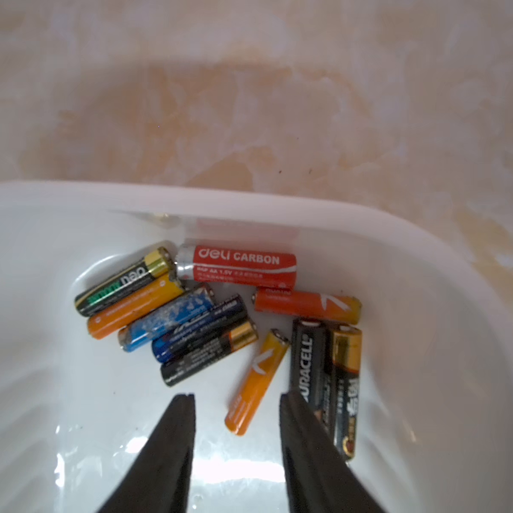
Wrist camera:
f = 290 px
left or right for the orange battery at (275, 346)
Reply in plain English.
The lateral correction needed for the orange battery at (275, 346) is to the right.
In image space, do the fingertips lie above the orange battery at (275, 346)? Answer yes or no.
No.
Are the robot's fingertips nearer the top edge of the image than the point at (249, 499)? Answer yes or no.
Yes.
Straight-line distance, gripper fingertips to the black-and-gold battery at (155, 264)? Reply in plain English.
The Euclidean distance from the gripper fingertips to the black-and-gold battery at (155, 264) is 6.2 cm.
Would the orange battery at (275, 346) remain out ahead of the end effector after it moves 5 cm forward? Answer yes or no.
no
